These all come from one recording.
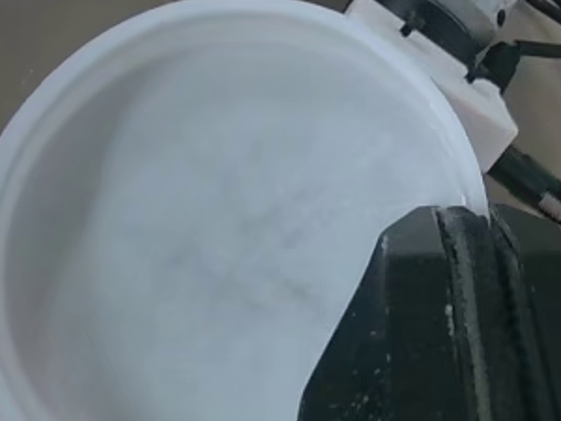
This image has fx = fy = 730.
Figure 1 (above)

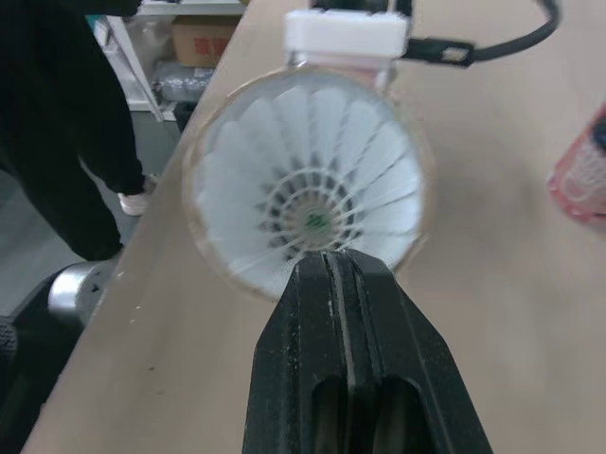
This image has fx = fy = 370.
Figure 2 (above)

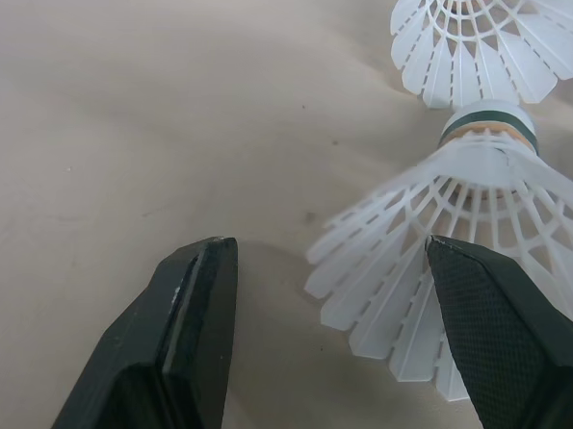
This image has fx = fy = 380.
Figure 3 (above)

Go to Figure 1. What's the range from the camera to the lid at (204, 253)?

4.6 inches

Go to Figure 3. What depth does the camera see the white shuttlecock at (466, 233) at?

4.4 inches

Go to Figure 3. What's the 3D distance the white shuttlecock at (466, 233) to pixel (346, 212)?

1.5 inches

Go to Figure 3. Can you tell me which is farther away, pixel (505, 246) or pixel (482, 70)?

pixel (482, 70)

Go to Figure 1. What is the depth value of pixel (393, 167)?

4.3 inches

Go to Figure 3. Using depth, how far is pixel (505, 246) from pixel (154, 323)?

3.7 inches

